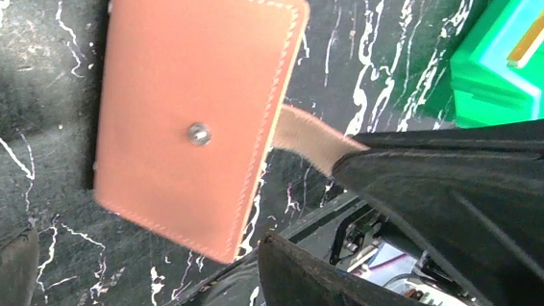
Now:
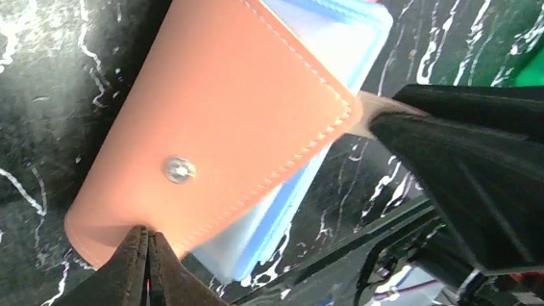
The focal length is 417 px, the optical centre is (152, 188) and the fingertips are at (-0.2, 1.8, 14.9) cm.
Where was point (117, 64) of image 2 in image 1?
[90, 39]
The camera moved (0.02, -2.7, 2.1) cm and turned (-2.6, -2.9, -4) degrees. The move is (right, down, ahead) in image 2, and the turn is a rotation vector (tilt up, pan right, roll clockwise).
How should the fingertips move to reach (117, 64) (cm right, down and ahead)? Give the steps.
Match in image 1: (90, 39)
Lens distortion: small
Without the rotation = (90, 39) rotated by (2.6, 2.9, 4) degrees = (122, 15)
Parallax in y = 15 − 64 = -49 px
Pixels from centre = 15 − 188 = -173 px
Depth = (focal length × move down − pixels from centre × move ahead) / parallax = (417 × (-2.7) − (-173) × 2.1) / (-49) = (-1125.9 − (-363.3)) / (-49) = -762.6 / (-49) = 15.6 cm
Right of the camera = (x − centre x) × depth / focal length = (117 − 152) × 15.6 / 417 = -1.3 cm
Down from the camera = (y − centre y) × depth / focal length = (64 − 188) × 15.6 / 417 = -4.6 cm
From the fingertips = (right, down, depth) − fingertips = (-1.3, -4.6, 15.6) − (-0.2, 1.8, 14.9) = (-1.1, -6.4, 0.7) cm
Between the fingers? no
